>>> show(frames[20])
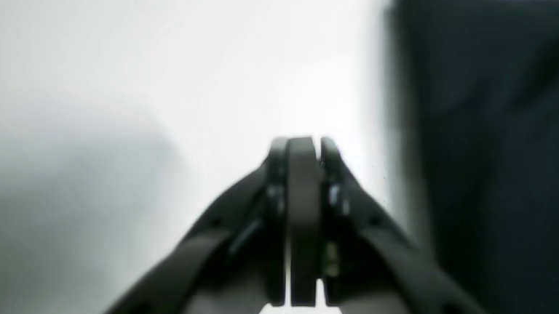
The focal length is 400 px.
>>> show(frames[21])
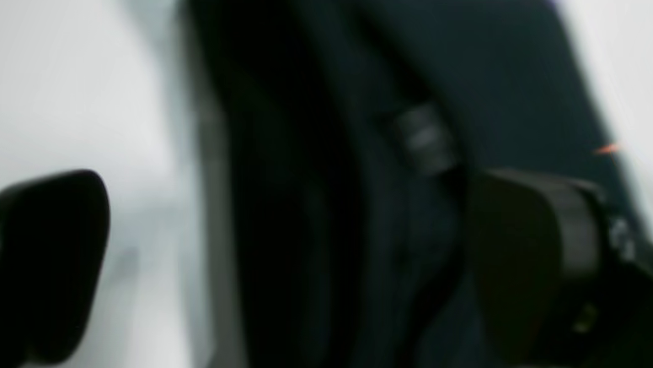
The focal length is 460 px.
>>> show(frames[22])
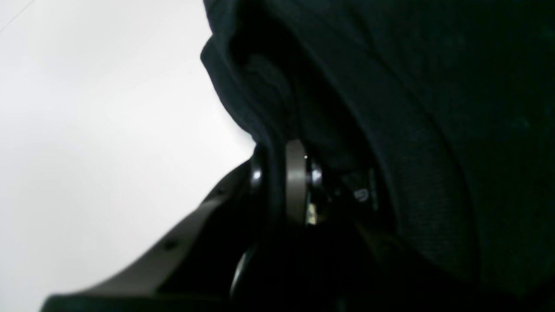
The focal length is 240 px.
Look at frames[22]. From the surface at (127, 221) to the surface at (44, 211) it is 0.077 meters.
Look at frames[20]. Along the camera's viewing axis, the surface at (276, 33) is 0.192 meters out.
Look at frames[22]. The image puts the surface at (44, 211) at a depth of 0.166 meters.
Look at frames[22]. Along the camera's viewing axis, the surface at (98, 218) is 0.152 meters out.
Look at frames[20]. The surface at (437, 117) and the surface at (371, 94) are 0.034 meters apart.
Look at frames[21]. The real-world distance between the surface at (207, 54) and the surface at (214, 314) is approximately 0.098 meters.
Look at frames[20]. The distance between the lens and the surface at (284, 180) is 0.099 meters.
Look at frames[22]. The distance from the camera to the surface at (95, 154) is 0.144 meters.
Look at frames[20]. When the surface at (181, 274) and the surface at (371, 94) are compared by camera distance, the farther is the surface at (371, 94).
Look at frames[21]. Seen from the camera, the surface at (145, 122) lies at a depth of 0.160 meters.
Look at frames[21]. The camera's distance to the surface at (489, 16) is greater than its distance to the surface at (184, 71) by 0.106 meters.
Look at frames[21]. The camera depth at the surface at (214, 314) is 0.154 meters.
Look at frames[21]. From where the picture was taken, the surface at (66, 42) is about 0.155 meters away.
